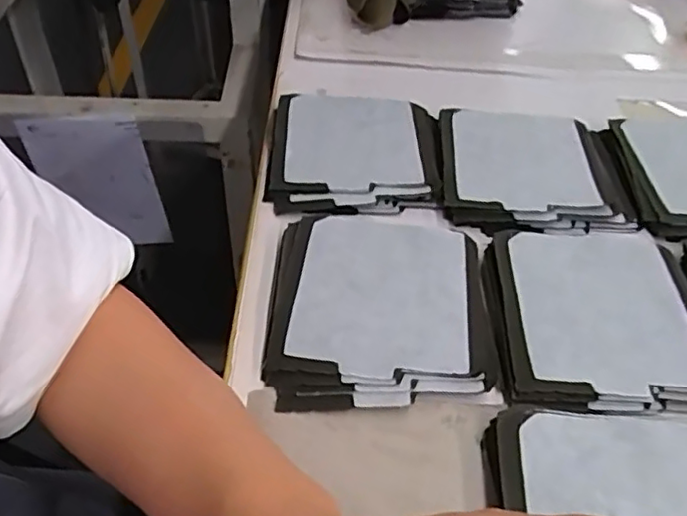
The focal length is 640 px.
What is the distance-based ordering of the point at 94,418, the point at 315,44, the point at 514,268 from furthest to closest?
the point at 315,44, the point at 514,268, the point at 94,418

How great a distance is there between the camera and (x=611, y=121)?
55.3cm

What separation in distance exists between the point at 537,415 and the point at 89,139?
0.653 metres

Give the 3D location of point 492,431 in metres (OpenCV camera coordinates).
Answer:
(0.082, 0.095, 0.350)

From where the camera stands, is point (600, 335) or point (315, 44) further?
point (315, 44)

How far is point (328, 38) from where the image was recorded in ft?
2.192

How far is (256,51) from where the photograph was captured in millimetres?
870

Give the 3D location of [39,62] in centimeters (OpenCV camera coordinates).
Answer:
(-50.8, -32.6, 106.5)

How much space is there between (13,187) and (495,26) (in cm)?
57.9

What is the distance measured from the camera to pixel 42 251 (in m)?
0.314

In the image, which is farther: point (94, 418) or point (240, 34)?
point (240, 34)

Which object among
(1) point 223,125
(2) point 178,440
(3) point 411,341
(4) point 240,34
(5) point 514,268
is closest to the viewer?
(2) point 178,440

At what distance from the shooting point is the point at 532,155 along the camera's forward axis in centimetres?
51.2

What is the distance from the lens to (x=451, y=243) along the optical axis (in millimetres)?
453

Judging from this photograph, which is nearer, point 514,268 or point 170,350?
point 170,350

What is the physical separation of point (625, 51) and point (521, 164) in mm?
298

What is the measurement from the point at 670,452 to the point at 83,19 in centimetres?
89.0

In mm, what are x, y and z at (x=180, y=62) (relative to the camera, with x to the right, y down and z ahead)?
(-393, -472, 1541)

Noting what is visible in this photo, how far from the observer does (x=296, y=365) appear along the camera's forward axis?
1.209 feet

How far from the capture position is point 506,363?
37.6 cm

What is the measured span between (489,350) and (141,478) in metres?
0.206

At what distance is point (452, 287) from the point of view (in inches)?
16.52

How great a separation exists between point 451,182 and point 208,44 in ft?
3.747
